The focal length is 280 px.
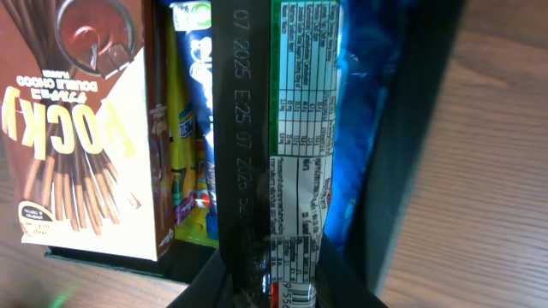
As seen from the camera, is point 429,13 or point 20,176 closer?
point 20,176

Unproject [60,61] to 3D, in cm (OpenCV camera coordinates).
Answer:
(-8.7, -3.8, 11.3)

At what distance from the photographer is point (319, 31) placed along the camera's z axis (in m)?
0.061

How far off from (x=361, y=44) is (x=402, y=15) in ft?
0.069

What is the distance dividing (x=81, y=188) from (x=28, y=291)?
328 mm

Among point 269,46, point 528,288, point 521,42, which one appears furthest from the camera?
point 528,288

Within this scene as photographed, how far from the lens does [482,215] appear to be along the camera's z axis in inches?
7.67

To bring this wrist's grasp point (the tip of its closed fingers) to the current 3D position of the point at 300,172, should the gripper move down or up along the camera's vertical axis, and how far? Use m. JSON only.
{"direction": "up", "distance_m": 0.030}

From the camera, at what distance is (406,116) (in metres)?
0.178

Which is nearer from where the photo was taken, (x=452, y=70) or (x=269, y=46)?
(x=269, y=46)

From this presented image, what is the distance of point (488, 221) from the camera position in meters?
0.196

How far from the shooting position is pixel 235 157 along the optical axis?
0.229 feet

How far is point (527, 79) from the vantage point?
0.522 feet

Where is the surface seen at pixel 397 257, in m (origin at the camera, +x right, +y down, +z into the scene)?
(0.101, 0.084, 0.221)

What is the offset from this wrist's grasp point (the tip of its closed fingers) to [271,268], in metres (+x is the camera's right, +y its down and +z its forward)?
(0.000, -0.005, -0.024)

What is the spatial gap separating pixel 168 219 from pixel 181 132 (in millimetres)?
48

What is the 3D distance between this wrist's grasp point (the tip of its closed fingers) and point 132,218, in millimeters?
78

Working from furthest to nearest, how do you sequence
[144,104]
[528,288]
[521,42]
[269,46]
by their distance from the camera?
[528,288] > [521,42] > [144,104] > [269,46]

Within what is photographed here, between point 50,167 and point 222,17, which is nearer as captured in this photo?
point 222,17

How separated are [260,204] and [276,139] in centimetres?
1.7

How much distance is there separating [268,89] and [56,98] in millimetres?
105

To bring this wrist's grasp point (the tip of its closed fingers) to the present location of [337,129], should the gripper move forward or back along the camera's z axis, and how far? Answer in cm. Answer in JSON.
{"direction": "forward", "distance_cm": 5.1}

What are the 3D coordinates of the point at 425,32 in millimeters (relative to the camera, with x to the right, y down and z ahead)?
(89, -70, 159)

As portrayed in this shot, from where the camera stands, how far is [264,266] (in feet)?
0.235

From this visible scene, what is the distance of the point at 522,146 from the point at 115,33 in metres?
0.233

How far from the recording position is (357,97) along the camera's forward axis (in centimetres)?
13.9

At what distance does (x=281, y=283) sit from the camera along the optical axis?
63 millimetres
